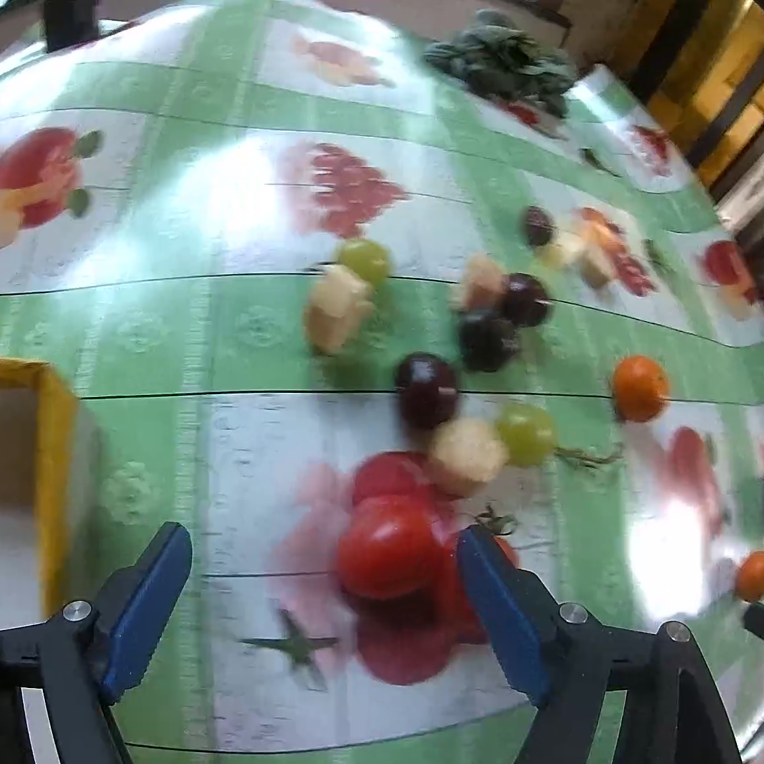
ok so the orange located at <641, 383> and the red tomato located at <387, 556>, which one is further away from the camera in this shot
the orange
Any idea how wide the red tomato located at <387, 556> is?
1.3 in
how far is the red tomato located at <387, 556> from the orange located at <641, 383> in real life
6.2 in
